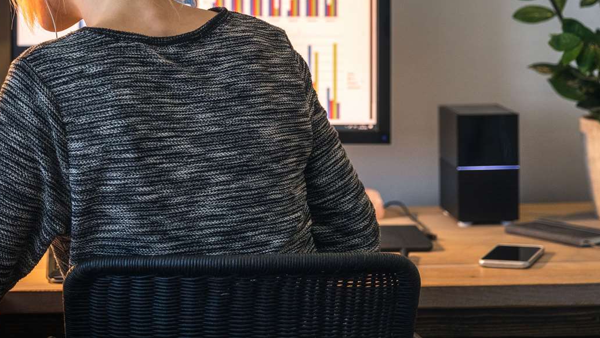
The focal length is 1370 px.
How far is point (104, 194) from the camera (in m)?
1.30
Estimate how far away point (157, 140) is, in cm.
130.3
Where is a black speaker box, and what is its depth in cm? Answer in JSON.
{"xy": [479, 162], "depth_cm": 188.5}
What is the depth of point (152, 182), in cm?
129.7
